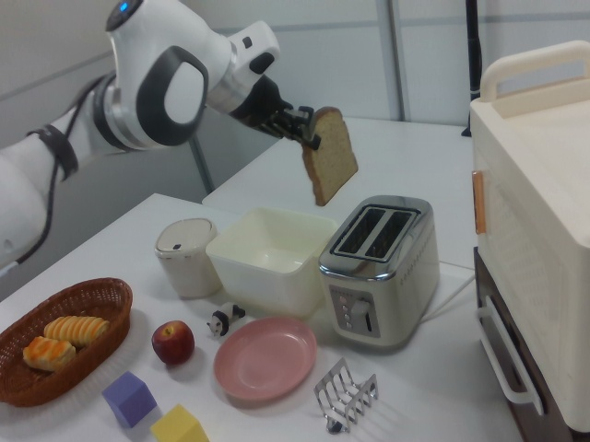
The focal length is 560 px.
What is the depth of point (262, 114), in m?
0.77
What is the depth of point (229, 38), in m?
0.74
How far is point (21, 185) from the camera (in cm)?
51.5
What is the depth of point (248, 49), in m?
0.71
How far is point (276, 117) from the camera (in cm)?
80.2
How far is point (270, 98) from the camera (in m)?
0.77
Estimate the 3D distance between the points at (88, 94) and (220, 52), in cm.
17.1
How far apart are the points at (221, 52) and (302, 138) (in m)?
0.20
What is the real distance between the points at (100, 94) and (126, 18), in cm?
9.9
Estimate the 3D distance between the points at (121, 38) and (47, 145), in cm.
15.0
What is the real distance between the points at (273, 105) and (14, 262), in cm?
39.4
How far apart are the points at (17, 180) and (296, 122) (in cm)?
42.5
